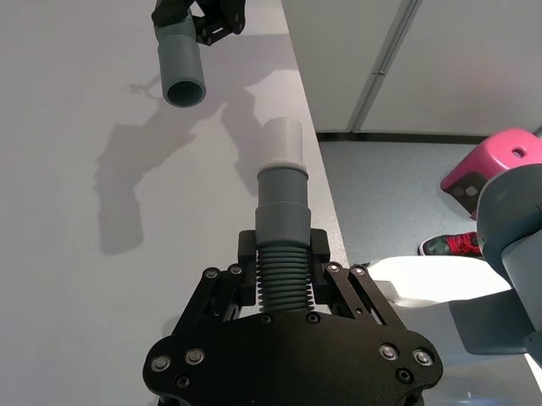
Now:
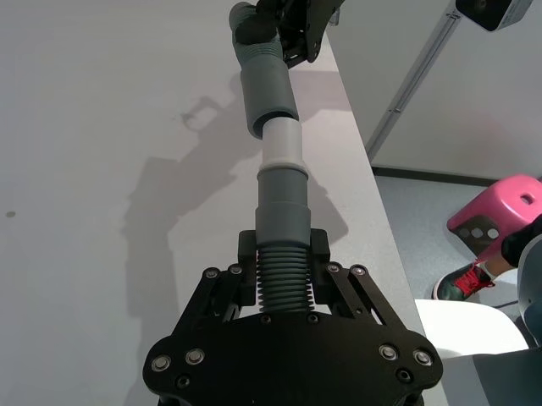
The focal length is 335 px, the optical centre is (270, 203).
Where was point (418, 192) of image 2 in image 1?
[410, 155]
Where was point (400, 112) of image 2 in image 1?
[385, 74]
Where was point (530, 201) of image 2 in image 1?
[522, 155]
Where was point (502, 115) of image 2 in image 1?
[490, 69]
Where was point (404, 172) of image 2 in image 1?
[395, 135]
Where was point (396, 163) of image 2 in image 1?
[386, 127]
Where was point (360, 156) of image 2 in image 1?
[304, 112]
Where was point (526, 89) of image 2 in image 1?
[512, 39]
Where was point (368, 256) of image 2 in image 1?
hidden
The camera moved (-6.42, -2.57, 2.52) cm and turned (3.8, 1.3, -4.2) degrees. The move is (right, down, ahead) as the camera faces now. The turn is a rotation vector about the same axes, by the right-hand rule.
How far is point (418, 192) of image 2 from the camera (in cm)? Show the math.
Same point in image 1: (410, 155)
Lens distortion: small
With the camera's turn undone = (410, 155) rotated by (-3.8, -1.3, 4.2) degrees = (403, 188)
Parallax in x = 403 - 418 = -15 px
Pixels from centre = 403 - 270 = 133 px
Depth = (focal length * move right - pixels from centre * move ahead) / parallax = (335 * (-6.42) - 133 * 2.52) / (-15) = (-2150.7 - 335.16) / (-15) = -2485.86 / (-15) = 165.7 cm
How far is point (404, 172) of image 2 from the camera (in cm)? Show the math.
Same point in image 1: (395, 135)
Lens distortion: small
With the camera's turn undone = (395, 135) rotated by (-3.8, -1.3, 4.2) degrees = (389, 167)
Parallax in x = 389 - 404 = -15 px
Pixels from centre = 389 - 270 = 119 px
Depth = (focal length * move right - pixels from centre * move ahead) / parallax = (335 * (-6.42) - 119 * 2.52) / (-15) = (-2150.7 - 299.88) / (-15) = -2450.58 / (-15) = 163.4 cm
